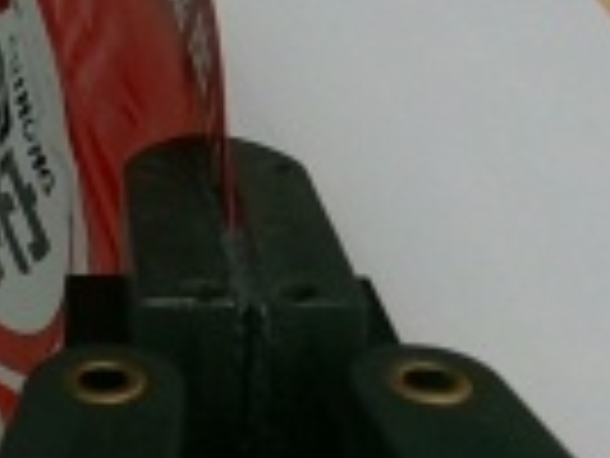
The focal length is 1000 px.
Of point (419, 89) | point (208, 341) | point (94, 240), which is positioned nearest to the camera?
point (208, 341)

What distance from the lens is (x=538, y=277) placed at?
37.7cm

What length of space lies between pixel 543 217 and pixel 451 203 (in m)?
0.038

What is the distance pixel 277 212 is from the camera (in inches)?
3.79

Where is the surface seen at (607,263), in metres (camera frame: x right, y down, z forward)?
(0.108, 0.012, 0.394)

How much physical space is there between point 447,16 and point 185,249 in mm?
362

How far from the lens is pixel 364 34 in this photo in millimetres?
407

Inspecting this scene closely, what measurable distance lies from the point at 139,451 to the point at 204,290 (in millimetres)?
21

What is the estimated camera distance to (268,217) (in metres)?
0.095

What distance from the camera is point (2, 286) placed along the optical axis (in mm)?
163

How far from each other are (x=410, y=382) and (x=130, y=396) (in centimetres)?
2.1

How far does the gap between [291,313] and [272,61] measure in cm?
30.7

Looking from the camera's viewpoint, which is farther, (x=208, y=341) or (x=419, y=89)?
(x=419, y=89)

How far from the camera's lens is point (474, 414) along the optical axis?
72mm

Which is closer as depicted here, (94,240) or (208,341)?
(208,341)

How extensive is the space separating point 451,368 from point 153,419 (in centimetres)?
2.3

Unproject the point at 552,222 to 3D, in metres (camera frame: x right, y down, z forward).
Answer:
(0.089, -0.003, 0.394)

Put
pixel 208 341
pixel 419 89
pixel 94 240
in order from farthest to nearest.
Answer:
pixel 419 89
pixel 94 240
pixel 208 341

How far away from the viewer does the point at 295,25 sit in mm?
394

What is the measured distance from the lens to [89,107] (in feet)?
0.421

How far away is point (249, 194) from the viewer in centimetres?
9.9

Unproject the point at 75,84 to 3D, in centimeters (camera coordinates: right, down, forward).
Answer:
(-3.1, -1.9, 13.1)
